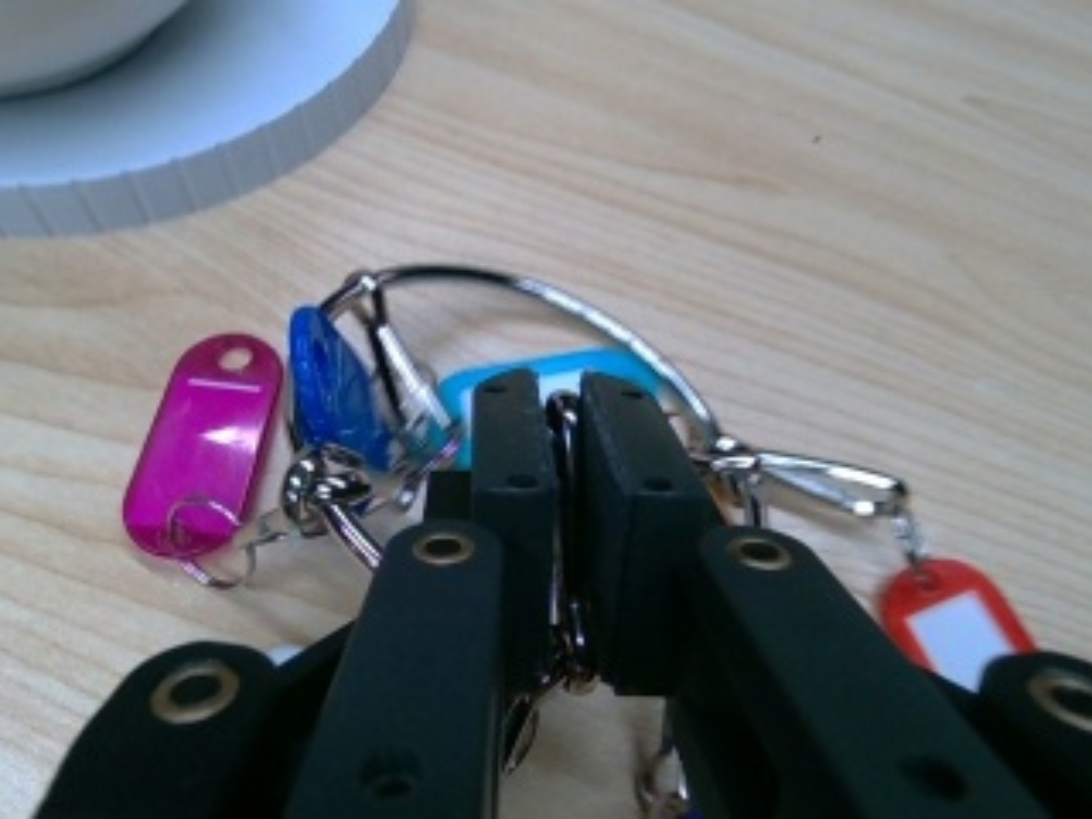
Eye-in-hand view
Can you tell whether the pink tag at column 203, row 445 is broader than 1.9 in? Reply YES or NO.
NO

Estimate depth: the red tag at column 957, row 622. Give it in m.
0.125 m

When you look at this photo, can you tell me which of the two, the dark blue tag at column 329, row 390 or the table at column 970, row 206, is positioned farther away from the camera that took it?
The table

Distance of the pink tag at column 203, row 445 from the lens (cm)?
13.3 cm

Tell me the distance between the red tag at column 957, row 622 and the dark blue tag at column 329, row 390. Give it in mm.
112 mm

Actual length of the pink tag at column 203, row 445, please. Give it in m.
0.044 m

